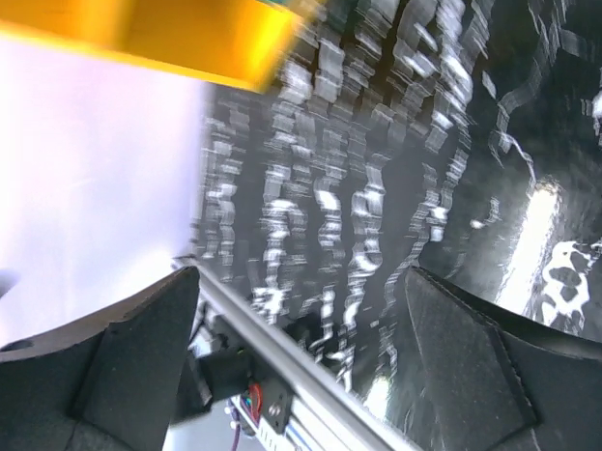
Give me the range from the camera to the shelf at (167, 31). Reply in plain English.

Its depth is about 42.6 centimetres.

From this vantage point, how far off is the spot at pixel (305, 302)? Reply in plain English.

The depth is 42.3 centimetres.

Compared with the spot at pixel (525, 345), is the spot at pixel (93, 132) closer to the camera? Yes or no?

no

